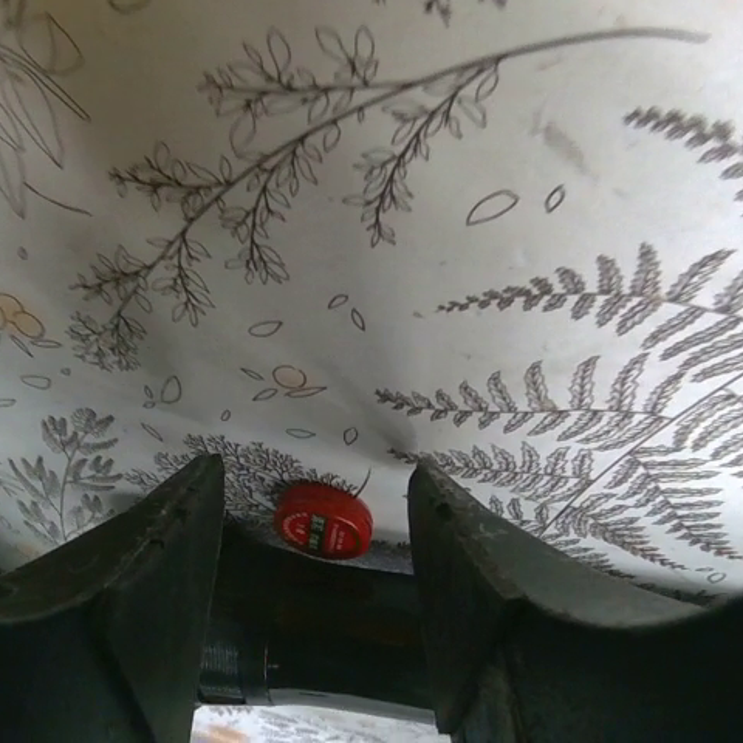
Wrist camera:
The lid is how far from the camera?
17.3 centimeters.
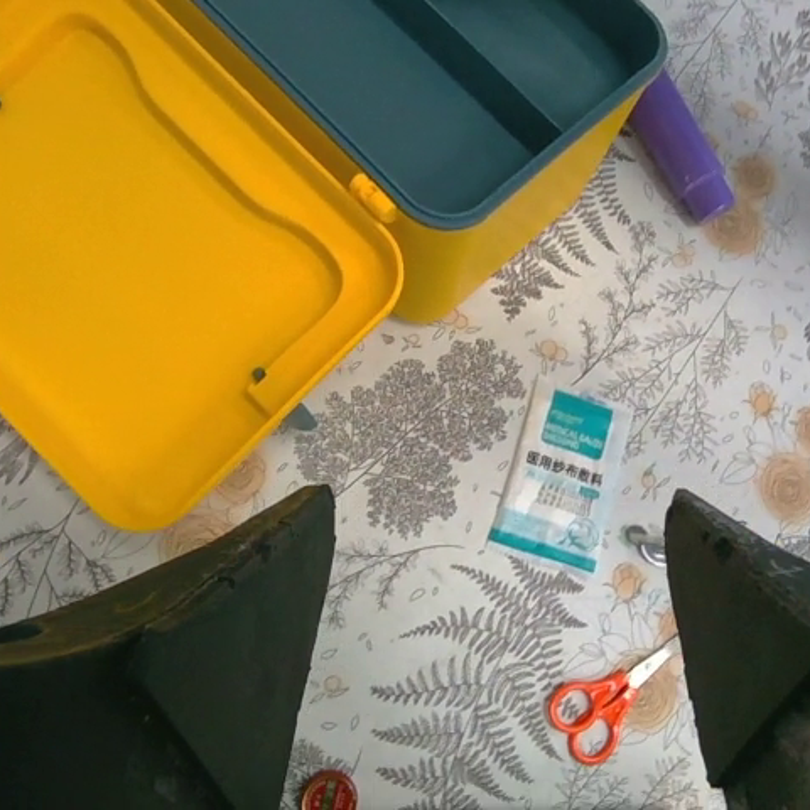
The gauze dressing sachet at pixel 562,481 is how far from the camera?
39.9 centimeters.
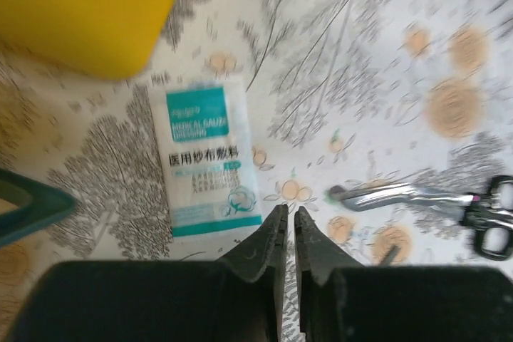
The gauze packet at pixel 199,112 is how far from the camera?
19.5 centimeters.
